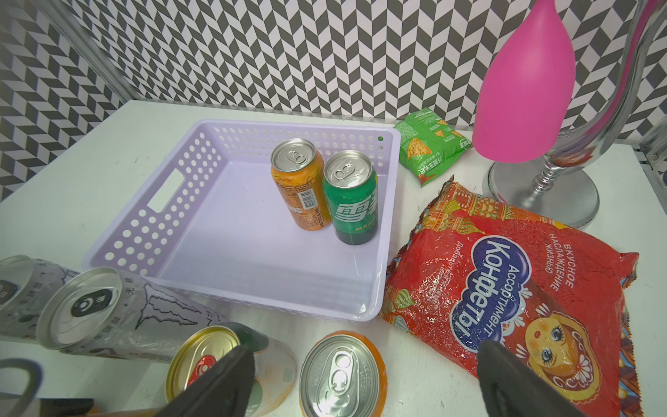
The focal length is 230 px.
How long is it, the green drink at pixel (351, 202) in mm? No need to be exact. Answer: Approximately 120 mm.
Tell me the distance from the camera to the orange drink at pixel (301, 188). (Unit: mm) No need to be exact. Answer: Around 280 mm.
How far is it from the green drink at pixel (351, 202) over to the orange drink at pixel (301, 188) in mm? No need to be exact. Answer: About 66 mm.
Not the length, the width: how wide is the green drink at pixel (351, 202) in mm? No need to be exact. Answer: Something like 61 mm.
How much distance separates the camera from the lavender basket at pixel (118, 249) in mm? No need to be exact. Answer: It's about 299 mm away.
